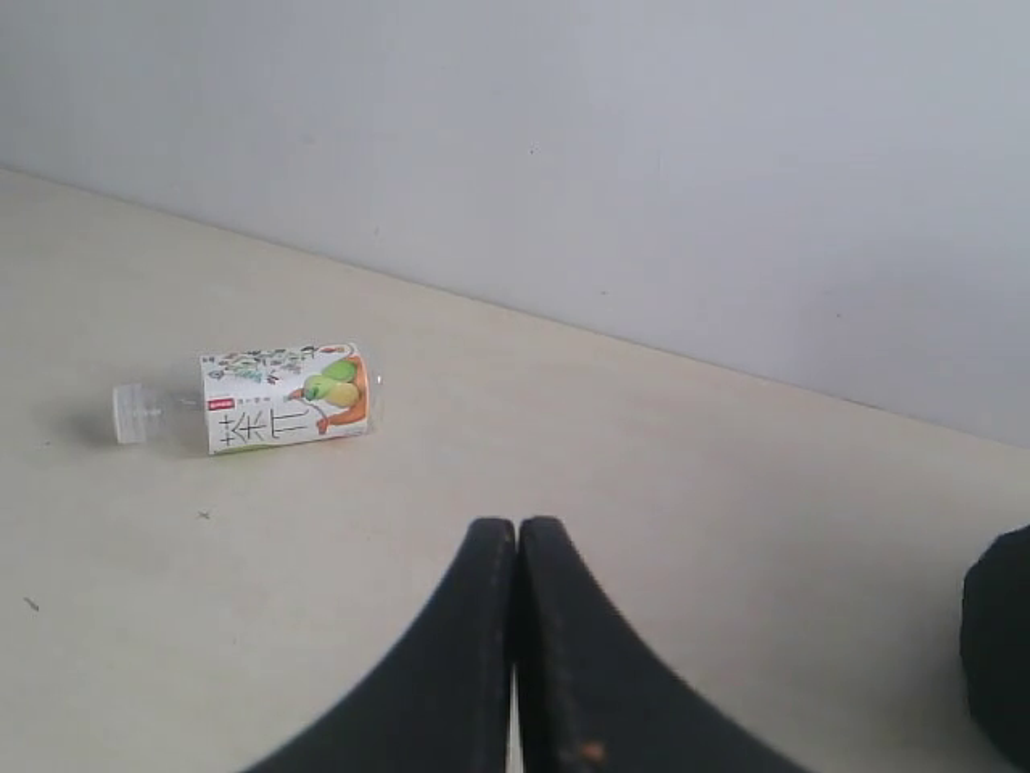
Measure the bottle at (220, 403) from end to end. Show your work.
Physical size ~ 20.9 cm
Endpoints: (113, 418), (381, 382)
Apparent size = sqrt((381 - 113)**2 + (418 - 382)**2) = 270 px
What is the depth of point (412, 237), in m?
0.819
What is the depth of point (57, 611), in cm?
44.4
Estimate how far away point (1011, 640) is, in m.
0.434
